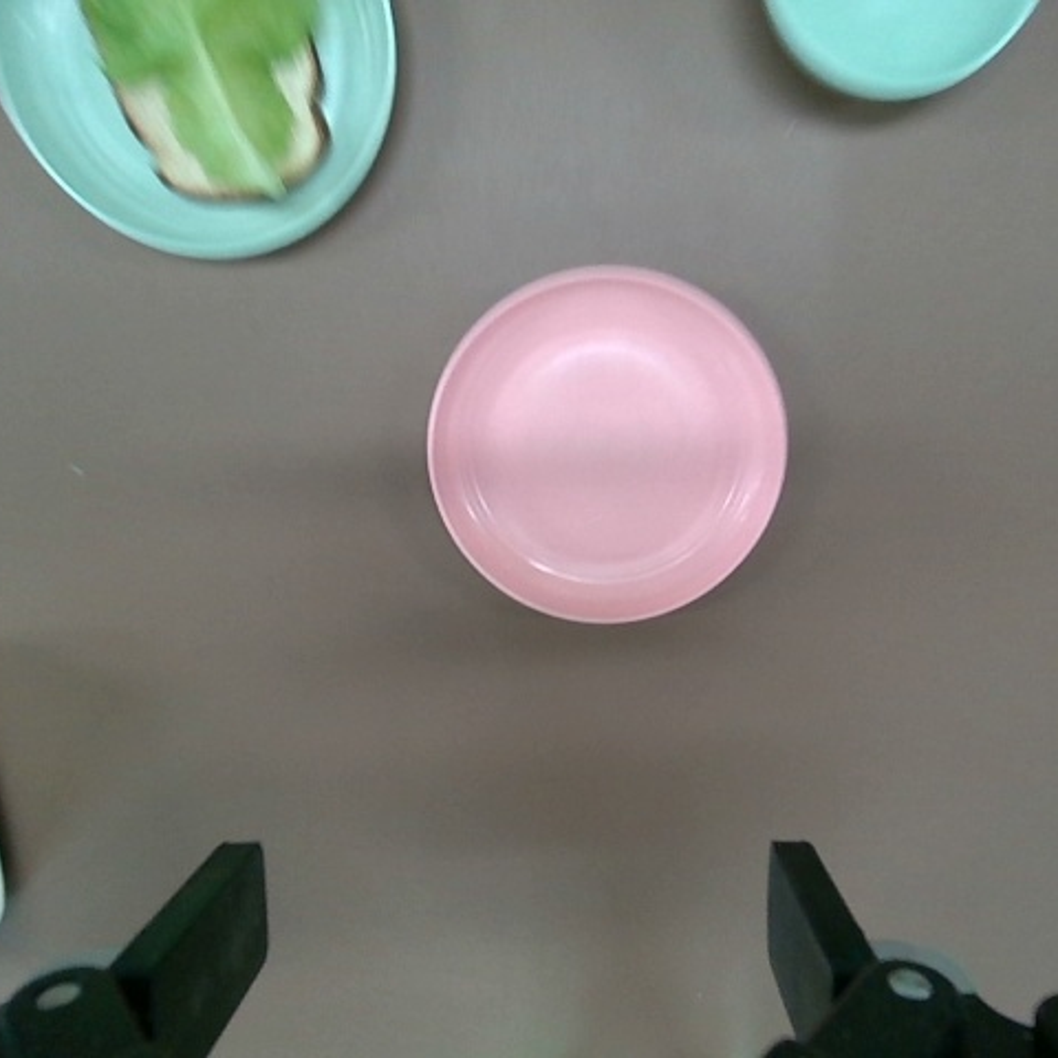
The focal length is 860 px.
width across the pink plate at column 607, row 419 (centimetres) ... 19.9
